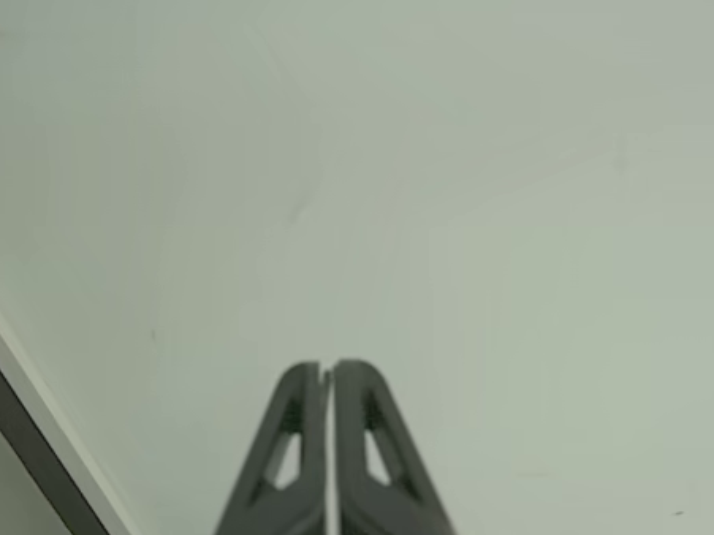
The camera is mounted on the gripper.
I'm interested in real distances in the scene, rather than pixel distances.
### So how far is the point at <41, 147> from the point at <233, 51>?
approximately 17.9 centimeters

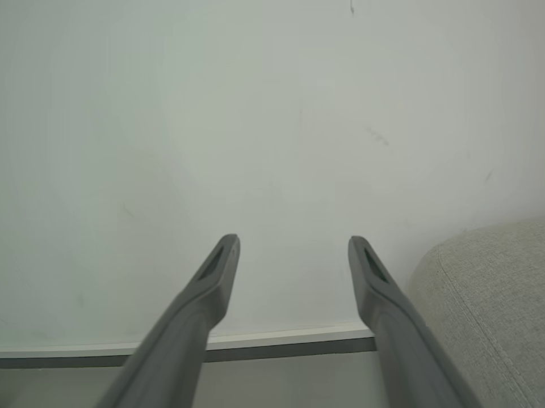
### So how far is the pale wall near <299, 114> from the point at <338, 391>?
approximately 49.6 centimeters

